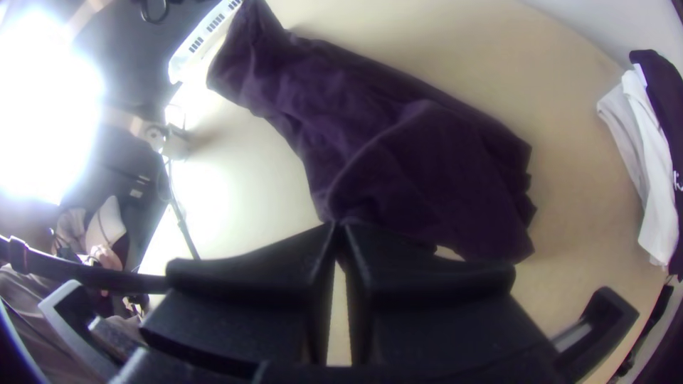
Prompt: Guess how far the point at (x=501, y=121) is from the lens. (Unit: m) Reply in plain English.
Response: Approximately 0.259 m.

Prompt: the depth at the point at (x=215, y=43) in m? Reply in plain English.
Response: 0.635 m, roughly.

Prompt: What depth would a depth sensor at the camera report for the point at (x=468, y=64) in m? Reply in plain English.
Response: I'd say 0.301 m.

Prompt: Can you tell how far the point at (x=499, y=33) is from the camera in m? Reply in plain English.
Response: 0.296 m, roughly.

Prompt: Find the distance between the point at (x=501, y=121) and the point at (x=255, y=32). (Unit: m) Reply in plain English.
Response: I get 0.403 m.

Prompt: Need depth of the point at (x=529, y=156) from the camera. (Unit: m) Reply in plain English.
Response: About 0.209 m.

